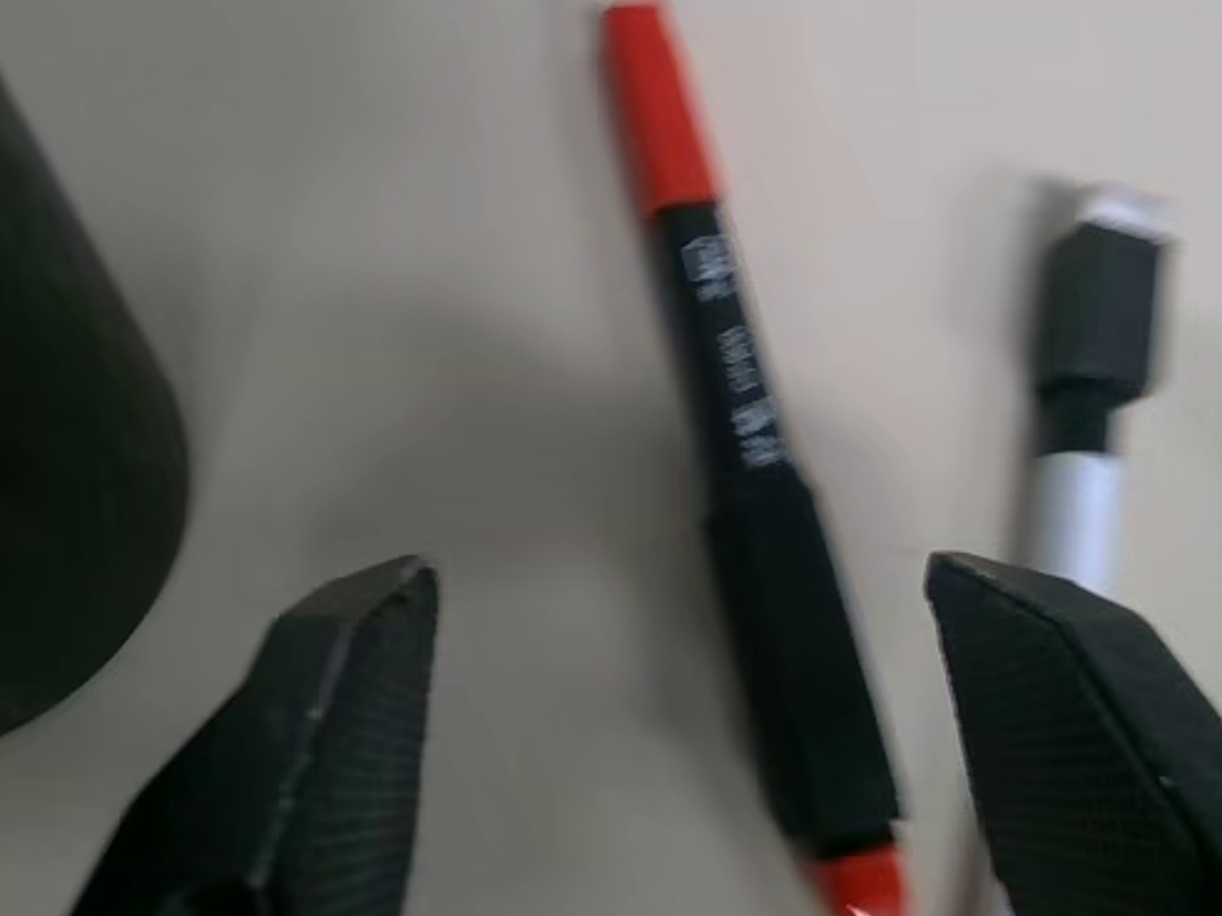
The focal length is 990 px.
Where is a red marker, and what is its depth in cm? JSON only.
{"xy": [760, 526], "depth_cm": 11.8}
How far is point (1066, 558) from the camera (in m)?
0.127
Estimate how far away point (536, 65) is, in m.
0.135
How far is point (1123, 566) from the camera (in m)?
0.129
